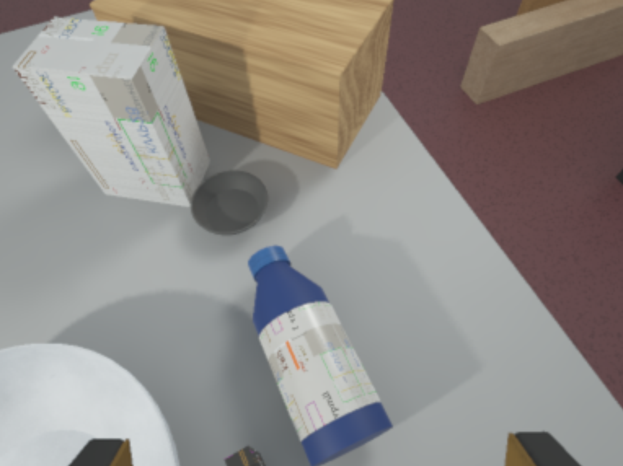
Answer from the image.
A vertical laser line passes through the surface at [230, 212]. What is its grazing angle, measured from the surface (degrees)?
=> 90
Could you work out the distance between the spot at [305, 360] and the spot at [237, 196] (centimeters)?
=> 17.8
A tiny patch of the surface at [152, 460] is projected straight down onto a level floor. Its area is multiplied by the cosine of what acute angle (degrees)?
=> 35
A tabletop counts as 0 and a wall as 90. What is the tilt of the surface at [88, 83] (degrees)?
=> 90
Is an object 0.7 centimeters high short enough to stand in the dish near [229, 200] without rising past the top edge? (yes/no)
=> Yes
